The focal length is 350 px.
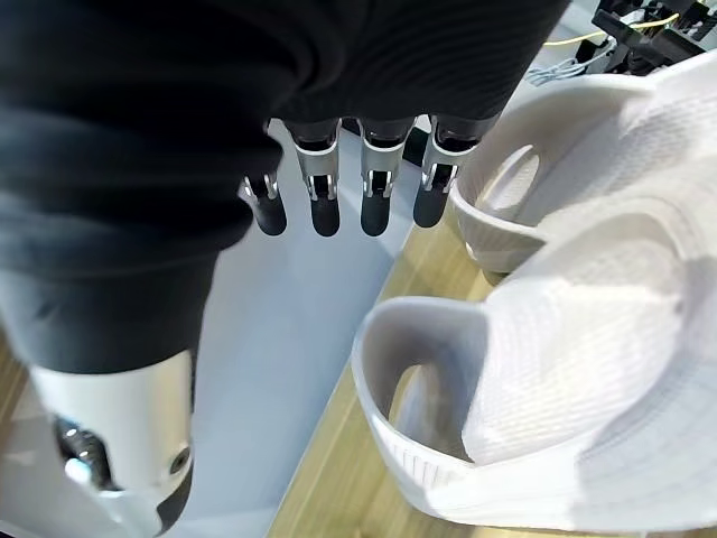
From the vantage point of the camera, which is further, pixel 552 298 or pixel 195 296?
pixel 552 298

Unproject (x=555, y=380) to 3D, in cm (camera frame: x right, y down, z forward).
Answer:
(9.2, 4.1, 15.3)

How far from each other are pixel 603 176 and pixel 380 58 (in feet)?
0.594

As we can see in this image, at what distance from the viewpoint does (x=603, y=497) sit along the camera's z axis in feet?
0.375

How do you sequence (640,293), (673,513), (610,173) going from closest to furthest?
(673,513)
(640,293)
(610,173)

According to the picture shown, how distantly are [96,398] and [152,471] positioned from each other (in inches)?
0.95

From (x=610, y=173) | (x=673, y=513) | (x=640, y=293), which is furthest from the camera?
(x=610, y=173)

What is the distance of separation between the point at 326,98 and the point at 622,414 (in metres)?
0.137

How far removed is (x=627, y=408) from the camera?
0.400 feet

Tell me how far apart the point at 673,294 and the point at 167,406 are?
0.569 feet

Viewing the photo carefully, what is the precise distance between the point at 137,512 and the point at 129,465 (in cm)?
1.6

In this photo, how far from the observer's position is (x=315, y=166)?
152 mm

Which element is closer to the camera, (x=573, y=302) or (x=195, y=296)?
(x=195, y=296)

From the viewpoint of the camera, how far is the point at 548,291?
171 mm

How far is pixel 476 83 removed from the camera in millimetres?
73

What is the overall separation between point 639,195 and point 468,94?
13.5 centimetres

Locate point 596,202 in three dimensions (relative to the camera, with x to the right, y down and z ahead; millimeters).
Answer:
(130, -43, 181)

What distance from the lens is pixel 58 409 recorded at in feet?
0.218

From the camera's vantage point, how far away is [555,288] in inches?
6.70

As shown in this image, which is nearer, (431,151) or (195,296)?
(195,296)

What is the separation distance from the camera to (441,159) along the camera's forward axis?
0.453 feet

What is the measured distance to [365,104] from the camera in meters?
0.076

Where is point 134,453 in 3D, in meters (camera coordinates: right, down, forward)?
(-0.043, 0.034, 0.073)
